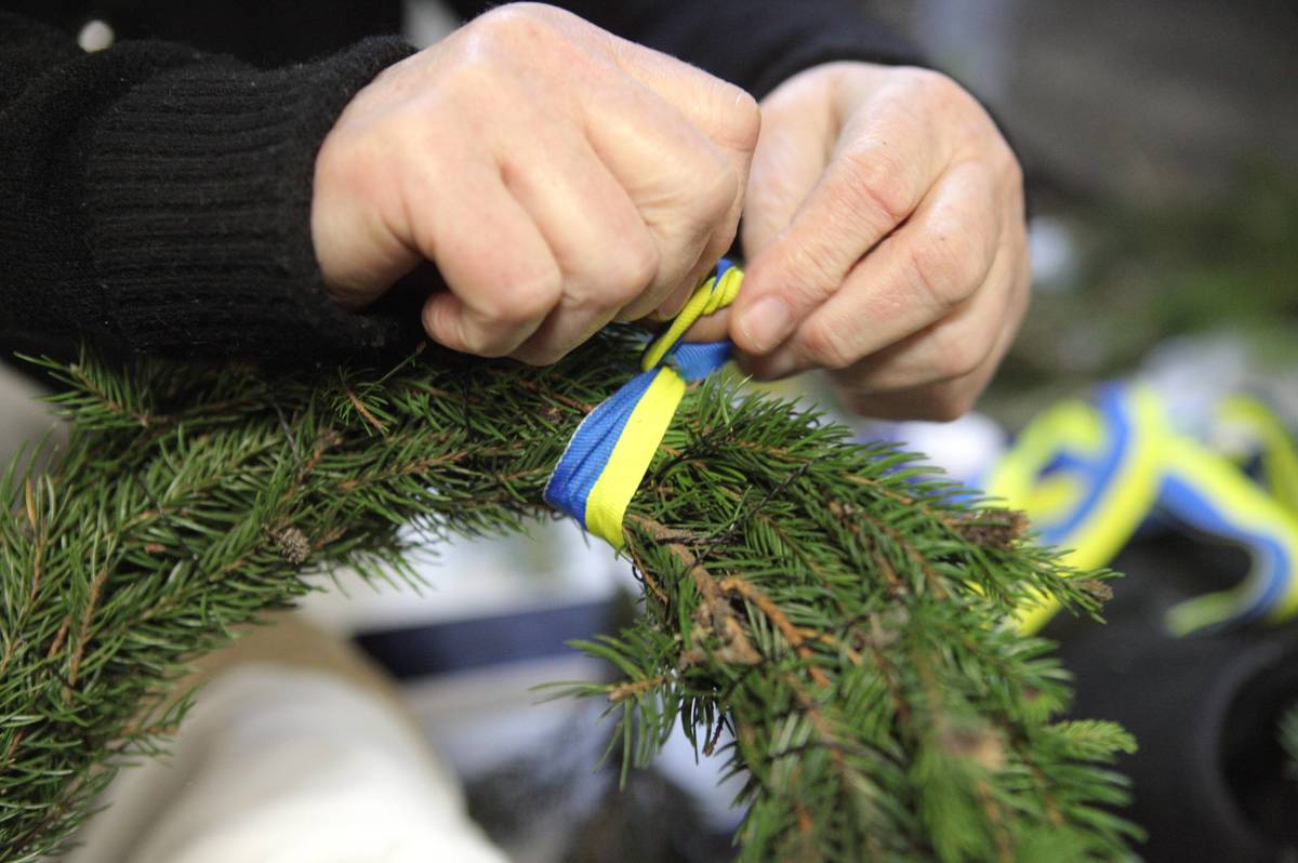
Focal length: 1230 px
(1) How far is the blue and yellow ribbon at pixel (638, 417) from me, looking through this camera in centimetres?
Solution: 33.2 centimeters
